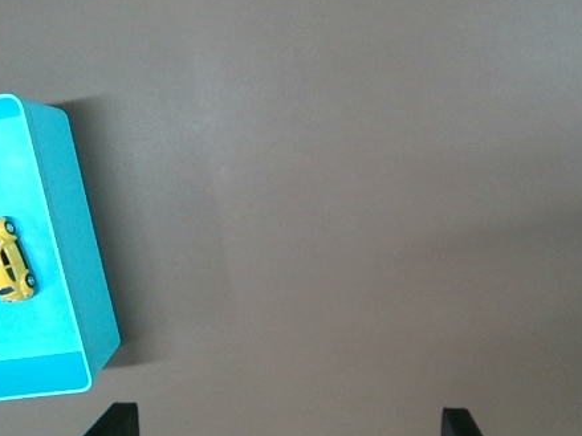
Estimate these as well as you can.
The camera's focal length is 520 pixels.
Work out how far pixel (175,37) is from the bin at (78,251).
approx. 26.3cm
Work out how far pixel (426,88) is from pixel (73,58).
approx. 40.4cm
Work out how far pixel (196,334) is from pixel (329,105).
approx. 32.6cm
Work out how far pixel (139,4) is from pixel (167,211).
approx. 23.4cm
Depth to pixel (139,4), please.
approx. 59.5cm
